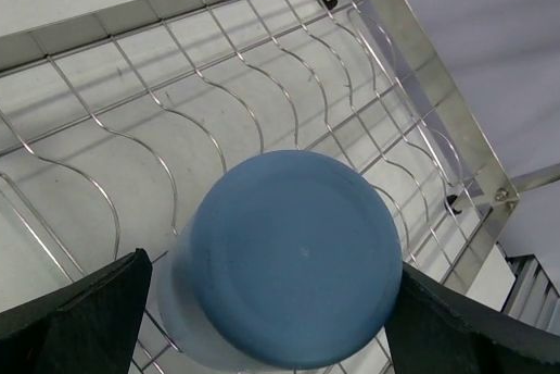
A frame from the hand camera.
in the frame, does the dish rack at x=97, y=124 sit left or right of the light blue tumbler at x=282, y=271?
left

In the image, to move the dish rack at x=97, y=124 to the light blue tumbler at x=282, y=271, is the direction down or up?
down

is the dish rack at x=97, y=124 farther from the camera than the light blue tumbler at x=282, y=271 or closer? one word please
farther

